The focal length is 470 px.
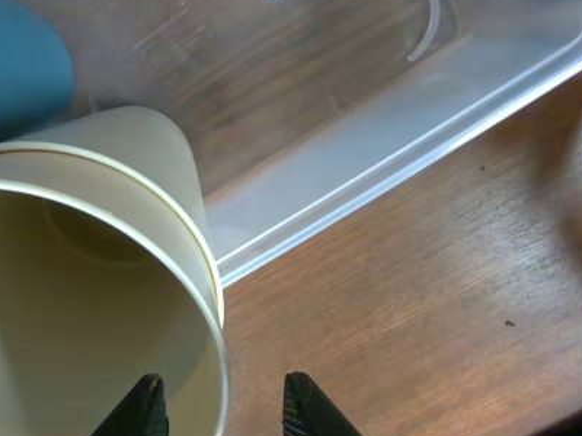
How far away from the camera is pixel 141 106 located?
267 millimetres

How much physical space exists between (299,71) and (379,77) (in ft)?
0.154

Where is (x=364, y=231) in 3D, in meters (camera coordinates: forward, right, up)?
(0.313, 0.046, -0.009)

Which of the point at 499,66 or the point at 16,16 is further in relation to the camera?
the point at 499,66

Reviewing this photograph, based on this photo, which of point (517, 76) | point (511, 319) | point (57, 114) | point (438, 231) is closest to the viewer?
point (517, 76)

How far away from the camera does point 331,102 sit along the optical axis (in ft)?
0.933

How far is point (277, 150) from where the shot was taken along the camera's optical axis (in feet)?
0.944

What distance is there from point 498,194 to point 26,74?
10.96 inches

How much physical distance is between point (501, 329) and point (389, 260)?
0.330ft

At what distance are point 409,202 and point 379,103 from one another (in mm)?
66

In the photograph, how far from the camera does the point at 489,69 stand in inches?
9.12

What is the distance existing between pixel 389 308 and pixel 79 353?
0.223 meters

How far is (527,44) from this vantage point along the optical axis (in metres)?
0.226

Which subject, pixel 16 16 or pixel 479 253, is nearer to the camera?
pixel 16 16

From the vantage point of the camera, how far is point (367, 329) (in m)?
0.334

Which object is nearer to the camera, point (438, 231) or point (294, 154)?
point (294, 154)

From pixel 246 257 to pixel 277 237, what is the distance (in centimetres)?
1.6

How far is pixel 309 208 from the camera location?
21.1 centimetres

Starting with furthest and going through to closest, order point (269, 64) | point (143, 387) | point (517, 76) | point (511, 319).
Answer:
point (511, 319), point (269, 64), point (517, 76), point (143, 387)

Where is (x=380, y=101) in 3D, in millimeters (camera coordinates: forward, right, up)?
(289, 51, 69)

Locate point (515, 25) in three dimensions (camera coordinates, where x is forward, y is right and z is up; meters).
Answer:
(0.288, 0.126, 0.110)

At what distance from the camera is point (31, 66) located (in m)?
0.179

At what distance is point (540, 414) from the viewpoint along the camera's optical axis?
377 mm
